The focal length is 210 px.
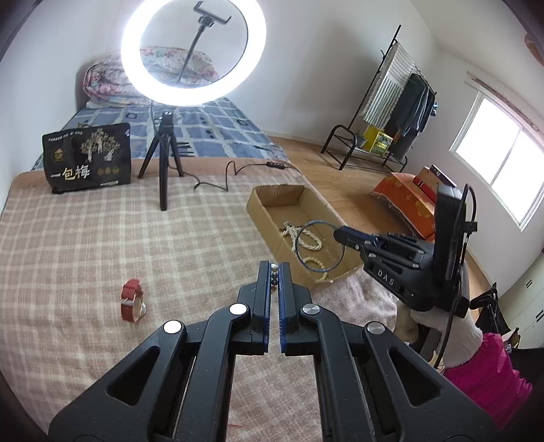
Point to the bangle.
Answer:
[320, 245]

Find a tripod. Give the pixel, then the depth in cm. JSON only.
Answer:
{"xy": [165, 163], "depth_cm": 38.7}

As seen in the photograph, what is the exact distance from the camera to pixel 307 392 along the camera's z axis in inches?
9.17

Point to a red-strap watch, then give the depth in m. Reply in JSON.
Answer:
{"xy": [132, 301], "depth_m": 0.207}

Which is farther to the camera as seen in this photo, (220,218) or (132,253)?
(220,218)

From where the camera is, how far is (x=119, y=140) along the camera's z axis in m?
0.348

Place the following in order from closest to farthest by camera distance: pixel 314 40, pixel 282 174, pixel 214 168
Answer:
pixel 214 168 < pixel 282 174 < pixel 314 40

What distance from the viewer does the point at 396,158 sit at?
2.299 m

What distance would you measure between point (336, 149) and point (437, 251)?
8.231 ft

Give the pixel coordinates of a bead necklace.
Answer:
[274, 276]

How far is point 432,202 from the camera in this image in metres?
1.524

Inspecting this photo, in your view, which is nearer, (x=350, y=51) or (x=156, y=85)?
(x=156, y=85)

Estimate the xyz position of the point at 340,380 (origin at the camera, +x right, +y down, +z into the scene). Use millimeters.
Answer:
(20, 48, 44)

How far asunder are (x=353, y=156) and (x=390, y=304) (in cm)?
236.3

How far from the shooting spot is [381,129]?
203.2 cm

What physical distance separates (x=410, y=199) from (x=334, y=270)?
57.21 inches

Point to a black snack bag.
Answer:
(87,156)

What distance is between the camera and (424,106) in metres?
1.659

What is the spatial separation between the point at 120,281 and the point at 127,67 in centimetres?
35.6

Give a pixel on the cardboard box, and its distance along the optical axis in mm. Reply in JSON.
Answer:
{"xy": [264, 209], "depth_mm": 420}

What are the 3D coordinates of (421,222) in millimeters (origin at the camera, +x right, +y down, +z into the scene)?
(1207, 68, 1387)

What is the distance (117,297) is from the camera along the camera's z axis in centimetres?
23.9

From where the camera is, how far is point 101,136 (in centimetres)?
31.4
